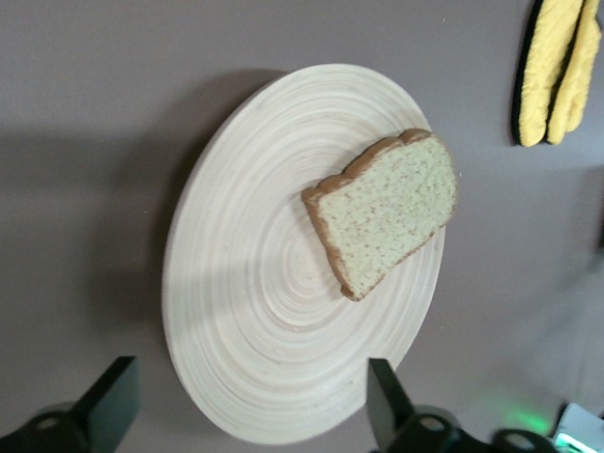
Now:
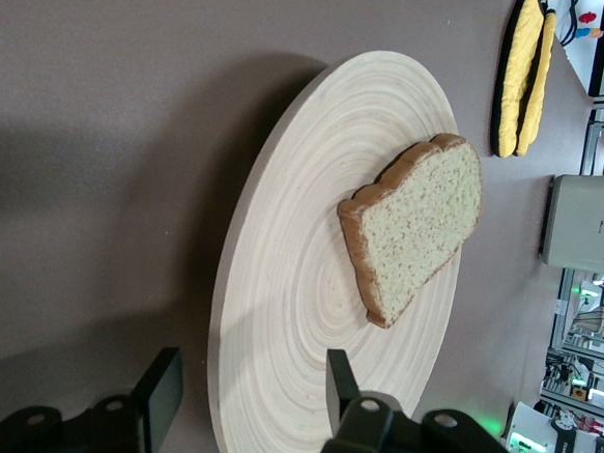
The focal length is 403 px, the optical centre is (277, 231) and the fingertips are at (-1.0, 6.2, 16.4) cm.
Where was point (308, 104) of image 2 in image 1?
[244, 113]
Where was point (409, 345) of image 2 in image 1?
[389, 320]
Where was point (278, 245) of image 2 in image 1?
[235, 223]
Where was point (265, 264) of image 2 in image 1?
[221, 237]
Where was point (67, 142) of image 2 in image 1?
[54, 142]
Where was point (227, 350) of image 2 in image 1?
[178, 300]
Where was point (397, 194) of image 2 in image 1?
[356, 183]
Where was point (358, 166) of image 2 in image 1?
[322, 159]
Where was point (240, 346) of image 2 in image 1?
[196, 299]
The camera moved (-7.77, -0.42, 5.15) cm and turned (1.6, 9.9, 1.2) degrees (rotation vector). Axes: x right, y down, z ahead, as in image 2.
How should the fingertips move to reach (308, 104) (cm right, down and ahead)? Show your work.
In image 1: (244, 113)
Lens distortion: small
With the camera's turn undone = (244, 113) rotated by (-1.6, -9.9, -1.2) degrees = (170, 123)
Shift in x = 170 - 308 = -138 px
Pixels from centre = 170 - 277 = -107 px
Depth = (focal length · move right - pixels from centre · move ahead) / shift = (403 · (-7.77) - (-107) · 5.15) / (-138) = (-3131.31 - (-551.05)) / (-138) = -2580.26 / (-138) = 18.7 cm
Right of the camera = (x - centre x) · depth / focal length = (308 - 277) · 18.7 / 403 = 1.4 cm
Down from the camera = (y - centre y) · depth / focal length = (104 - 231) · 18.7 / 403 = -5.9 cm
From the fingertips = (right, down, depth) - fingertips = (1.4, -5.9, 18.7) - (-1.0, 6.2, 16.4) = (2.4, -12.1, 2.3) cm
Would the fingertips close on that exact spot? no
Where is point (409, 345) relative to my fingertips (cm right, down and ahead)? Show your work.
In image 1: (389, 320)
Lens distortion: small
With the camera's turn undone = (389, 320) rotated by (-1.6, -9.9, -1.2) degrees = (319, 327)
Shift in x = 319 - 409 = -90 px
Pixels from centre = 319 - 277 = 42 px
Depth = (focal length · move right - pixels from centre · move ahead) / shift = (403 · (-7.77) - 42 · 5.15) / (-90) = (-3131.31 - 216.3) / (-90) = -3347.61 / (-90) = 37.2 cm
Right of the camera = (x - centre x) · depth / focal length = (409 - 277) · 37.2 / 403 = 12.2 cm
Down from the camera = (y - centre y) · depth / focal length = (345 - 231) · 37.2 / 403 = 10.5 cm
From the fingertips = (right, down, depth) - fingertips = (12.2, 10.5, 37.2) - (-1.0, 6.2, 16.4) = (13.2, 4.3, 20.8) cm
Would the fingertips close on that exact spot? no
